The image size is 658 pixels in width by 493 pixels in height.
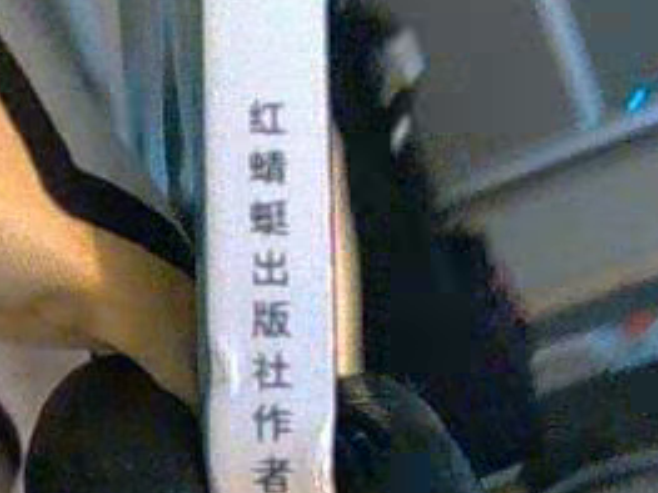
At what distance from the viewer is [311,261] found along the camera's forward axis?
0.072m

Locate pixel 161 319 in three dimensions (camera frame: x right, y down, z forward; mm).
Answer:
(-13, 6, 81)

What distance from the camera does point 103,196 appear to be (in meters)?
0.086

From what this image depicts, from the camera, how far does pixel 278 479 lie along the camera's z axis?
7.0cm

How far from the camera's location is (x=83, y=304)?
3.21 inches

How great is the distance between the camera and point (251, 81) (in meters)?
0.073

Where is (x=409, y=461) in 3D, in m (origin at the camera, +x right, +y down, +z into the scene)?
(0.005, 0.015, 0.071)

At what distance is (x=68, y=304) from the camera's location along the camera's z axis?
0.082m

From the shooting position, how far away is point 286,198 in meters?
0.072

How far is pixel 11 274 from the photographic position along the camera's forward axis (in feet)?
0.270

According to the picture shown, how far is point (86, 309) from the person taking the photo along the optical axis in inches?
3.21
